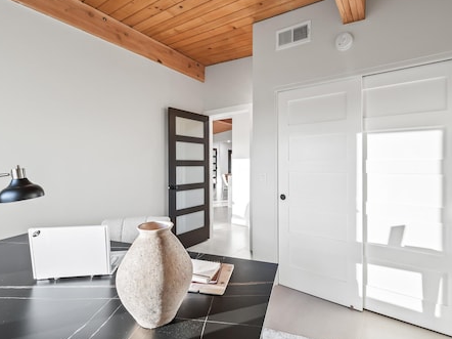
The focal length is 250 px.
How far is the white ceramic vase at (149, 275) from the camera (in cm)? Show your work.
Opposite edges: (153, 221), (153, 329)
Real span: about 33.5 cm
Span in the image = 329 - 221 = 108 px
Distance = focal length * real span / span in the image = 250 * 33.5 / 108 = 77.5 cm
